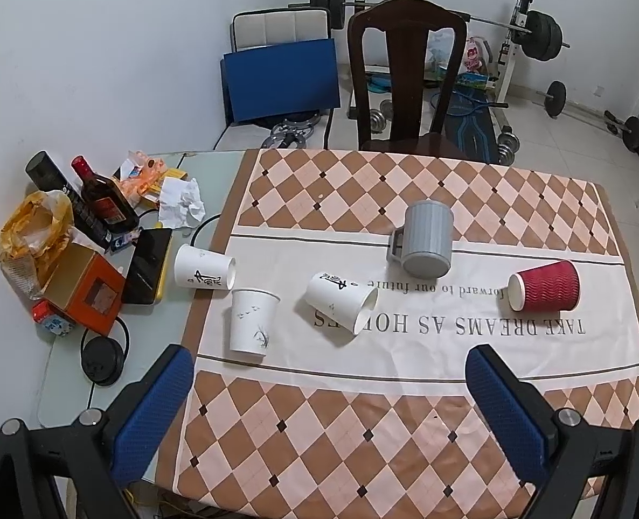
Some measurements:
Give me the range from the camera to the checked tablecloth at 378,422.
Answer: ~413 mm.
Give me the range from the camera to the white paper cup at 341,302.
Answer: ~446 mm.
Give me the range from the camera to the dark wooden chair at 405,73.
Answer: ~962 mm.
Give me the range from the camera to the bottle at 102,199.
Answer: ~527 mm.
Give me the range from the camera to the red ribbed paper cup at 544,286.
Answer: ~423 mm.
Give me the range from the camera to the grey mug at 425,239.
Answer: ~469 mm.
